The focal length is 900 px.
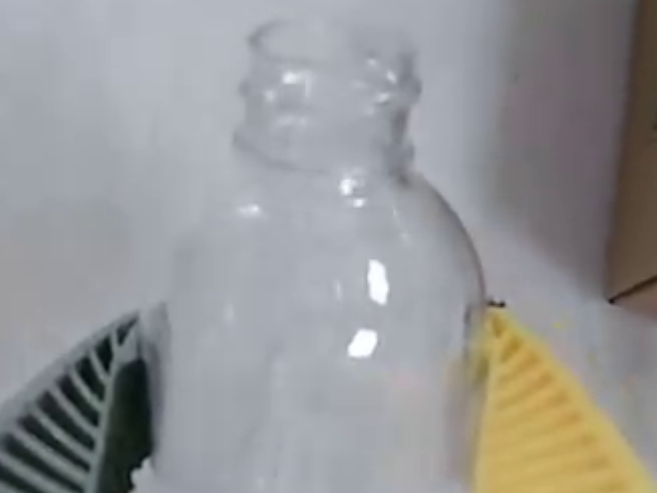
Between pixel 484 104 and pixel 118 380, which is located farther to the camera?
pixel 484 104

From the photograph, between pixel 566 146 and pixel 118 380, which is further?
pixel 566 146

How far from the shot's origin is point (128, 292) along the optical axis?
8.07 inches

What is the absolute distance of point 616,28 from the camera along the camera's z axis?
22.3cm

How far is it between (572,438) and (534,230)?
108mm

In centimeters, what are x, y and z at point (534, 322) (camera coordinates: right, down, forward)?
(4.6, 1.7, 20.6)

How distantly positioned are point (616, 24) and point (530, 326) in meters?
0.078

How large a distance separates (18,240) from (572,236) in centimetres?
12.8

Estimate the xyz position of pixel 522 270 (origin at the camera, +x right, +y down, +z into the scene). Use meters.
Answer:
(0.044, 0.005, 0.208)

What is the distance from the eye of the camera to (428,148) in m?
0.214

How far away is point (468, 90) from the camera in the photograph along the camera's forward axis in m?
0.218

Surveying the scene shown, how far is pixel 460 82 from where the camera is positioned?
0.218m

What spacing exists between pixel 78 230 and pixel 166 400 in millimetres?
97

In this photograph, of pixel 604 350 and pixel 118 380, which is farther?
pixel 604 350

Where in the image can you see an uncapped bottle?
(316, 438)

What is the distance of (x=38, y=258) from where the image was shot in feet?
0.676

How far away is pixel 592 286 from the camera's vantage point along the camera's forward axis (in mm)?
208

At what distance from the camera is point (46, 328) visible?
0.203 meters
